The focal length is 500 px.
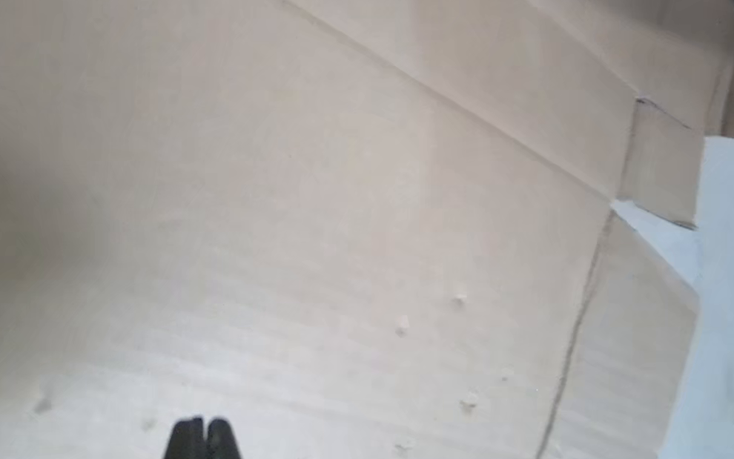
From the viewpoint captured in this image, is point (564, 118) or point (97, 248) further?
point (564, 118)

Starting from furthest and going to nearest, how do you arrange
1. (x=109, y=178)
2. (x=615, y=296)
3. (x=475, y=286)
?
(x=615, y=296) → (x=475, y=286) → (x=109, y=178)

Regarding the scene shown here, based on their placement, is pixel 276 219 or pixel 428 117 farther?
pixel 428 117

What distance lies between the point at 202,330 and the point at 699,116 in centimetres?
27.9

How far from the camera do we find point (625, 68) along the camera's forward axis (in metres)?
0.27

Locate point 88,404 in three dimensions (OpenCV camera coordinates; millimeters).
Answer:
(-77, 47, 129)

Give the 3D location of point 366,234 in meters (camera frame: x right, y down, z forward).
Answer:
(-0.002, 0.001, 0.184)

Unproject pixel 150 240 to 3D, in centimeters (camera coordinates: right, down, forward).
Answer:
(-6.1, 0.4, 13.4)

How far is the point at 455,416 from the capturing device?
0.738ft

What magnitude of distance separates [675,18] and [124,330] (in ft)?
0.95

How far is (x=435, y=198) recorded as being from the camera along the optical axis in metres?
0.20

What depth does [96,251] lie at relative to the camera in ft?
0.41

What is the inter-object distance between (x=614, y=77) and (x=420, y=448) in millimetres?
174

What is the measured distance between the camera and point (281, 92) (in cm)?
15.4

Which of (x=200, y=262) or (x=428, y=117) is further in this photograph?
(x=428, y=117)

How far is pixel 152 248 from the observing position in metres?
0.13

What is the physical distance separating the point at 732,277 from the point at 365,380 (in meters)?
0.25

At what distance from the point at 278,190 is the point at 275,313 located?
0.04 metres

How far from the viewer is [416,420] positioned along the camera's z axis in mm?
212

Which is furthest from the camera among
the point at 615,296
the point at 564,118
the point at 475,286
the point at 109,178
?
the point at 615,296

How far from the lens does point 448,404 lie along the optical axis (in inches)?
8.72

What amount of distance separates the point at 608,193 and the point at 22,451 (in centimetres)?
25.6

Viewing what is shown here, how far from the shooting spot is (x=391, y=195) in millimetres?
189
